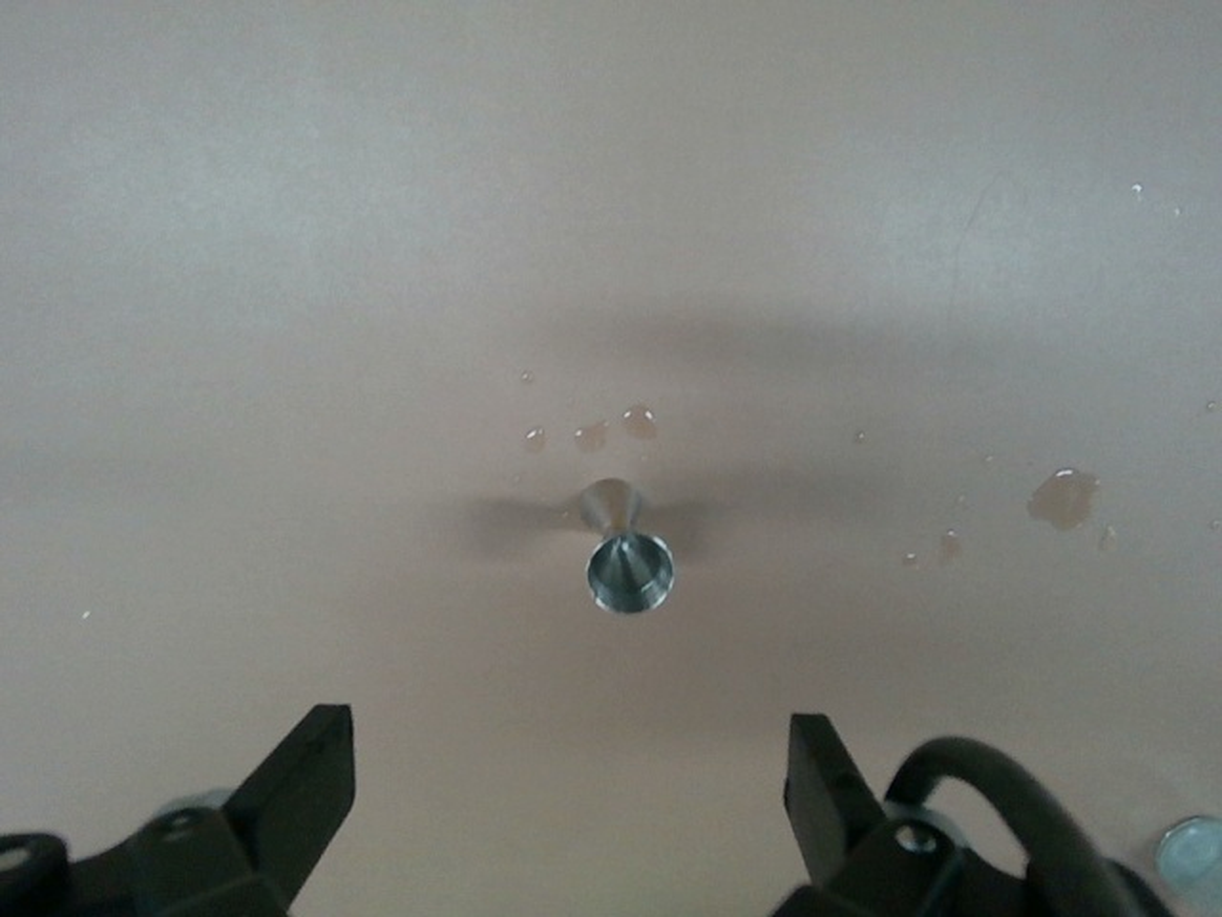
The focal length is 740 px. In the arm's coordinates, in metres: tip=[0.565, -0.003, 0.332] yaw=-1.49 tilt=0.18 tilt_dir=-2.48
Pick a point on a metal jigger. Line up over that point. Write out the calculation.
Metal jigger: at (631, 572)
Spot straight below the gripper: (549, 441)
Offset right in the image ≈ 0.041 m
Offset up in the image ≈ -0.053 m
Image right, in the arm's axes = (cos(yaw), sin(yaw)) = (cos(-1.49), sin(-1.49)) = (0.081, -0.997)
Image up, in the arm's axes = (-sin(yaw), cos(yaw)) = (0.997, 0.081)
Move = offset right × image right + offset up × image up = 0.041 × (0.081, -0.997) + (-0.053) × (0.997, 0.081) = (-0.050, -0.045) m
Target = tip + move = (0.565, -0.003) + (-0.050, -0.045) = (0.515, -0.048) m
Distance to move = √((-0.050)² + (-0.045)²) = 0.067 m
Lined up before moving (within 0.02 m)? 0.067 ≥ 0.02, so no
